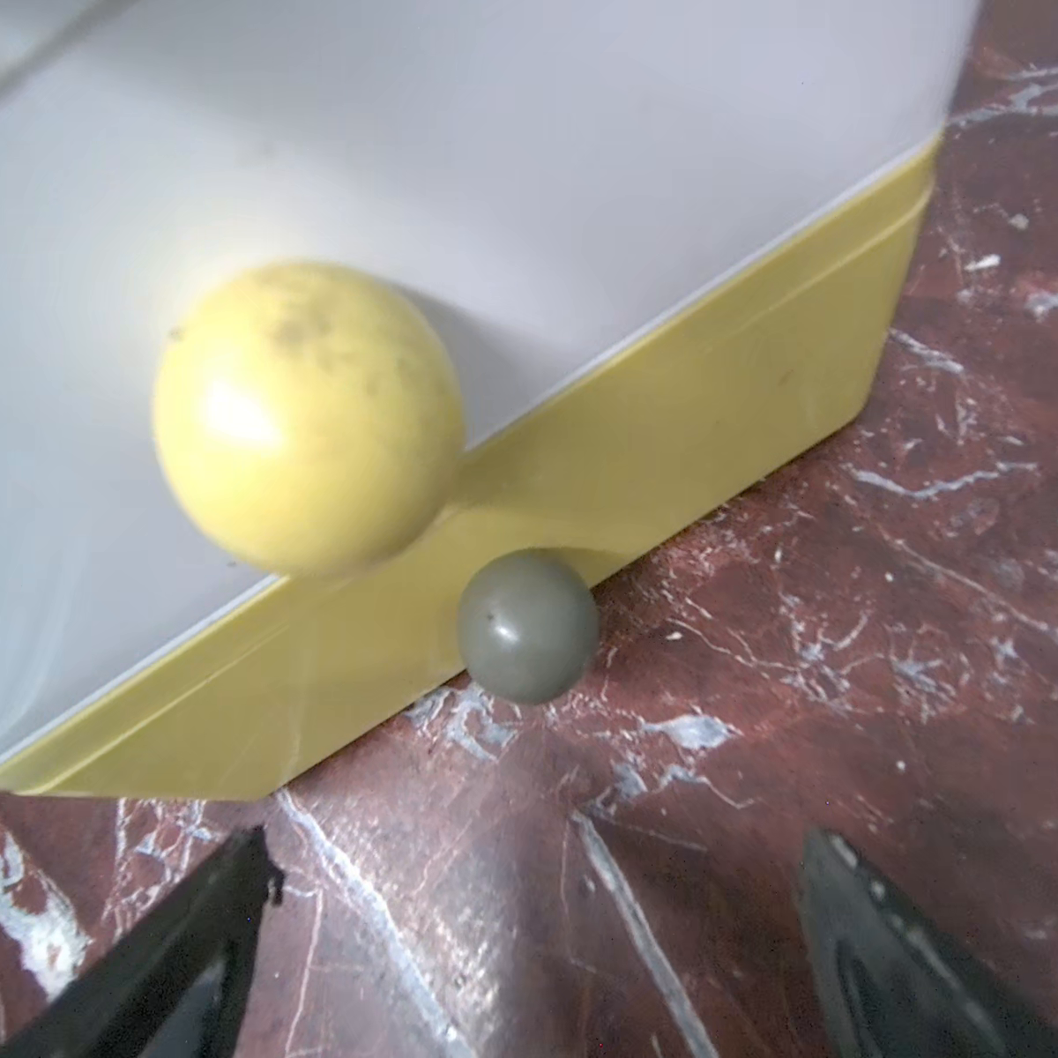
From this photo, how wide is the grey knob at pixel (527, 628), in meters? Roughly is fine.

Somewhere near 0.03 m.

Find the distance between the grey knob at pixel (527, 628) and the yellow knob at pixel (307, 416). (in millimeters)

Best guess: 70 mm.

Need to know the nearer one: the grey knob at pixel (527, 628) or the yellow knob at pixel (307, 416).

The yellow knob, it seems.

